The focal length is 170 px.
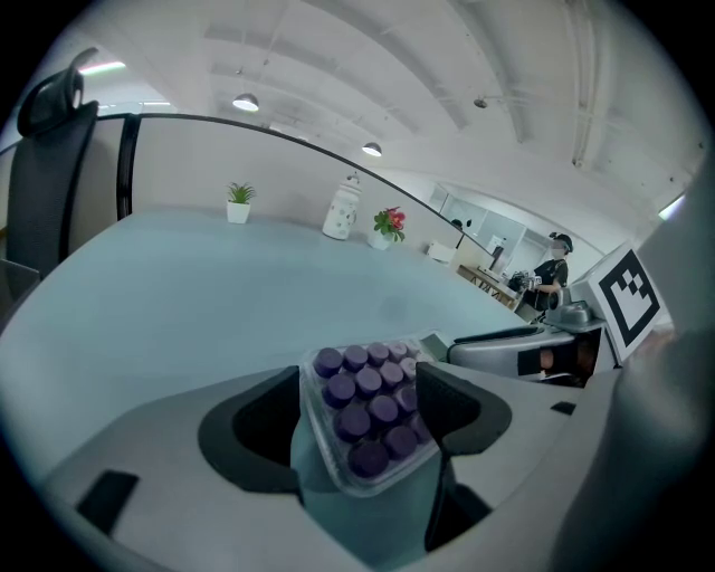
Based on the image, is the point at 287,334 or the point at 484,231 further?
the point at 484,231

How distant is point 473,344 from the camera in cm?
11.6

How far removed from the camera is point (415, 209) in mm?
783

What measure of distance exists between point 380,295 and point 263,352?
20.1cm

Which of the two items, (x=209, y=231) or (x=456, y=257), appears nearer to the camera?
(x=209, y=231)

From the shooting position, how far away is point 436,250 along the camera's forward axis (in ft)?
3.285

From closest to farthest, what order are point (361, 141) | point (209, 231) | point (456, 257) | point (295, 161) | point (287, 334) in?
point (287, 334) → point (209, 231) → point (295, 161) → point (456, 257) → point (361, 141)

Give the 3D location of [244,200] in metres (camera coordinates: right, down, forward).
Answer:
(-0.255, -0.184, 0.314)

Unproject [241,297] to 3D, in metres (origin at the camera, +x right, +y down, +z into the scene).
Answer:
(-0.125, 0.016, 0.161)

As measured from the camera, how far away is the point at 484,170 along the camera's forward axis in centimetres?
267.8

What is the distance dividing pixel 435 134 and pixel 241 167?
5213 mm

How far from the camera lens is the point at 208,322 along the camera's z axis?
0.118 metres

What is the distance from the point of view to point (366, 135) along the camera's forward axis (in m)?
4.400

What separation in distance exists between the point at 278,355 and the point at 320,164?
1.791ft

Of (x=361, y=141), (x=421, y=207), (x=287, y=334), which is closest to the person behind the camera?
(x=287, y=334)

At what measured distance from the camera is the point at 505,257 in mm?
3473

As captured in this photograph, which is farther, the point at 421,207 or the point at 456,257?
the point at 456,257

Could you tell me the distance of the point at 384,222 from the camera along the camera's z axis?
49.7 centimetres

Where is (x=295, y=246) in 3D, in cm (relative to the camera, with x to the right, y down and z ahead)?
(-12.8, -7.4, 32.9)

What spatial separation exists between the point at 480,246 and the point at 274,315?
2140 millimetres

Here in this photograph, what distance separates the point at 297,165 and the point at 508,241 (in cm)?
504.0

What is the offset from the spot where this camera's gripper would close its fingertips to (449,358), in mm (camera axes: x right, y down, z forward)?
(74, 14, 22)

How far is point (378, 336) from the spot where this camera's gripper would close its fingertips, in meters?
0.083

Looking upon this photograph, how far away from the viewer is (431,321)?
0.881ft

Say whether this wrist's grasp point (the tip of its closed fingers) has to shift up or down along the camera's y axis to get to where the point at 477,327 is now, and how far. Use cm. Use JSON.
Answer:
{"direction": "down", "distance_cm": 4.5}

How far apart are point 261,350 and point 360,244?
0.458 metres

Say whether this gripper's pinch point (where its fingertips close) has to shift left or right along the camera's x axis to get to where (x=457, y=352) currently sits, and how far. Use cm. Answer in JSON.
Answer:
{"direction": "right", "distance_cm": 7.6}
